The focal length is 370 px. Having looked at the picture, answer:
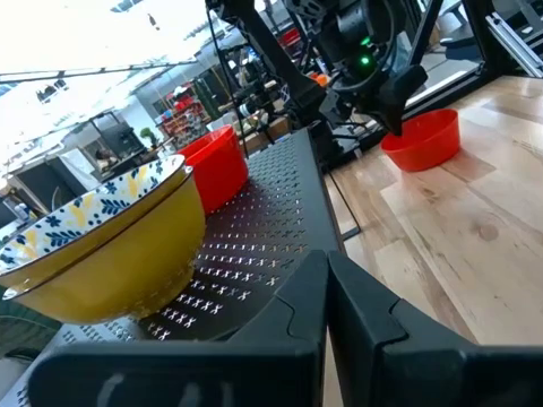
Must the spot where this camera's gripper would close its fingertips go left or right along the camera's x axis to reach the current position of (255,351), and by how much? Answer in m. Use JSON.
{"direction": "left", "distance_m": 0.020}

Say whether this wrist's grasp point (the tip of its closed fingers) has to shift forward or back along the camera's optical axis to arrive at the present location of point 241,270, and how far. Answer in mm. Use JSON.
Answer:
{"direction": "forward", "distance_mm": 102}

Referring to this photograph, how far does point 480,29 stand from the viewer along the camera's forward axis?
2.151 feet

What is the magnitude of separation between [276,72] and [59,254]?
58.3cm

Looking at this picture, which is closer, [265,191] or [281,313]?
[281,313]

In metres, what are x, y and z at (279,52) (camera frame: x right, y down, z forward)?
(0.017, -0.281, 0.683)

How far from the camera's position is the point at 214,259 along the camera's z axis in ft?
0.82

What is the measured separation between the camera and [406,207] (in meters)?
0.47

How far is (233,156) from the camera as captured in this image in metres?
0.37

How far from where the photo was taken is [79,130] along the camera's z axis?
194.61 inches

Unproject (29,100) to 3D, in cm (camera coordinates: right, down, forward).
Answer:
(-300.3, -129.1, 477.2)

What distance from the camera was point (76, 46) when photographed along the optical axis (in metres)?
4.71

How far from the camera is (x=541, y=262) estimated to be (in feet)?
0.93

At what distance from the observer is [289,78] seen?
0.69 metres

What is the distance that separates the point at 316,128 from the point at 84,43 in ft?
16.46

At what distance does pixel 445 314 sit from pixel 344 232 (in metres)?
0.22

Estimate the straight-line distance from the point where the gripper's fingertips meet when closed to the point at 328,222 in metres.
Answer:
0.09

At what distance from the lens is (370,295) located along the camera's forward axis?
0.07 m

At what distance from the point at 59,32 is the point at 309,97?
16.698 ft

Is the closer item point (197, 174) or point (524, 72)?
point (197, 174)

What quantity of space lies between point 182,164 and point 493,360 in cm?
21.1

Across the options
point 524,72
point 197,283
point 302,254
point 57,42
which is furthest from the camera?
point 57,42

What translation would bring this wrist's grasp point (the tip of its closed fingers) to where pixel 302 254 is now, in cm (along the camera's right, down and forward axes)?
(-0.2, 0.6, 7.5)

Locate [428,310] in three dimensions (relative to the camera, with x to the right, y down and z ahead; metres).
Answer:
(0.137, 0.094, 0.309)

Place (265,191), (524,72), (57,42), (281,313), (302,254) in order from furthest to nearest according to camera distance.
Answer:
(57,42) → (524,72) → (265,191) → (302,254) → (281,313)

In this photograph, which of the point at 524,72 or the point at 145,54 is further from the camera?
the point at 145,54

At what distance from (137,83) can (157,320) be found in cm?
530.0
